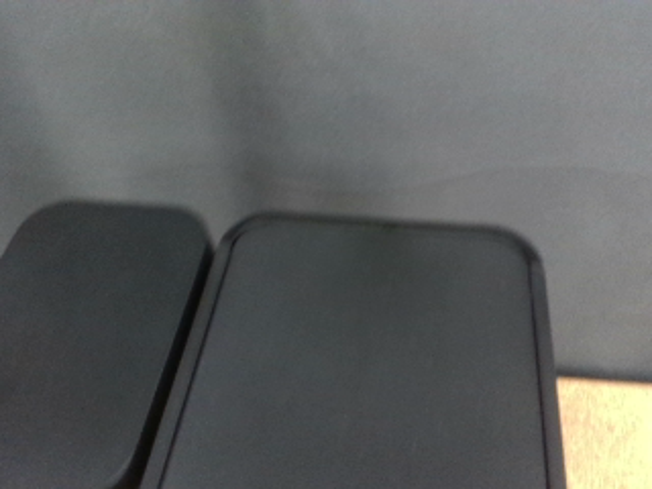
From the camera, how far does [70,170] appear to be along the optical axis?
42.2cm

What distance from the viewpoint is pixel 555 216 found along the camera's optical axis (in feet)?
1.408

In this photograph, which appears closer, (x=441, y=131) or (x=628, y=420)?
(x=441, y=131)

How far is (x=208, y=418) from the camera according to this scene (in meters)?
0.193

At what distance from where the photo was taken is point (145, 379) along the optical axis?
20.1 centimetres

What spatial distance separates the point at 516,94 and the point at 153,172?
9.31 inches

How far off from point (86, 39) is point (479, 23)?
0.218m

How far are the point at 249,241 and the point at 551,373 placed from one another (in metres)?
0.116

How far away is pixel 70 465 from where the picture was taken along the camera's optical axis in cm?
18.5

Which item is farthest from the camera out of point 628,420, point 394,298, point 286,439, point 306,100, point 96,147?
point 628,420

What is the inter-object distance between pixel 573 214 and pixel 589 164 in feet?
0.137

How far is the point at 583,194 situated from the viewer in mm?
414

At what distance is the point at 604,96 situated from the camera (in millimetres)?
364

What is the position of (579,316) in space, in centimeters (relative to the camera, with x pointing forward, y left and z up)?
(49.8, -19.3, -5.8)

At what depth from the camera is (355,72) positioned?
1.131 feet

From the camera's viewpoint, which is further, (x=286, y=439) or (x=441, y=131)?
(x=441, y=131)

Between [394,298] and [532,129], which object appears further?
[532,129]

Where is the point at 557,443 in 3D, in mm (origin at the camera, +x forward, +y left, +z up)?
(185, -65, -59)

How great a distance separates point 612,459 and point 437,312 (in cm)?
34.9

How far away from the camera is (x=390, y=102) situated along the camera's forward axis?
1.179ft

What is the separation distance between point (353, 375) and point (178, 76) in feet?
0.795

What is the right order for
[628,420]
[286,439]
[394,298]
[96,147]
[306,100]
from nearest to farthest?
1. [286,439]
2. [394,298]
3. [306,100]
4. [96,147]
5. [628,420]

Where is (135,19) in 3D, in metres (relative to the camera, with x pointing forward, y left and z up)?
(0.346, 0.110, 0.123)
